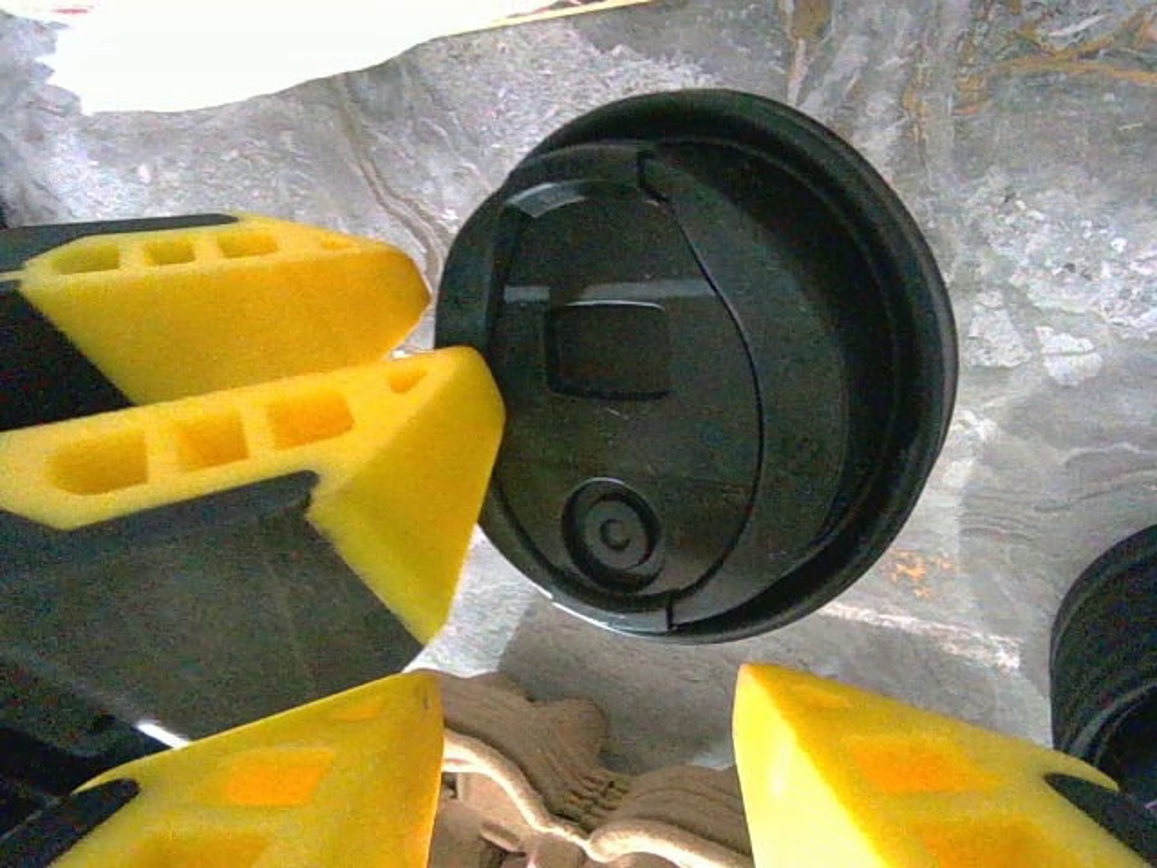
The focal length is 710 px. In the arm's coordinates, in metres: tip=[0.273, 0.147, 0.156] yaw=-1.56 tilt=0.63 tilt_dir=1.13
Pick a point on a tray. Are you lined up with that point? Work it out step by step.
Tray: at (543, 778)
Spot straight below the gripper: (652, 647)
Offset right in the image ≈ -0.074 m
Offset up in the image ≈ -0.094 m
Image right, in the arm's axes = (cos(yaw), sin(yaw)) = (cos(-1.56), sin(-1.56)) = (0.011, -1.000)
Image up, in the arm's axes = (-sin(yaw), cos(yaw)) = (1.000, 0.011)
Move = offset right × image right + offset up × image up = -0.074 × (0.011, -1.000) + (-0.094) × (1.000, 0.011) = (-0.095, 0.073) m
Goal = tip + move = (0.273, 0.147) + (-0.095, 0.073) = (0.178, 0.220) m
Distance to move = √((-0.095)² + 0.073²) = 0.120 m
Lined up (within 0.02 m)? 0.120 ≥ 0.02, so no
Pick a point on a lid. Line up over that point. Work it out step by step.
Lid: at (705, 362)
Spot straight below the gripper: (652, 647)
Offset right in the image ≈ 0.009 m
Offset up in the image ≈ 0.044 m
Image right, in the arm's axes = (cos(yaw), sin(yaw)) = (cos(-1.56), sin(-1.56)) = (0.011, -1.000)
Image up, in the arm's axes = (-sin(yaw), cos(yaw)) = (1.000, 0.011)
Move = offset right × image right + offset up × image up = 0.009 × (0.011, -1.000) + 0.044 × (1.000, 0.011) = (0.044, -0.009) m
Goal = tip + move = (0.273, 0.147) + (0.044, -0.009) = (0.317, 0.138) m
Distance to move = √(0.044² + (-0.009)²) = 0.045 m
Already lined up (within 0.02 m)? 0.045 ≥ 0.02, so no
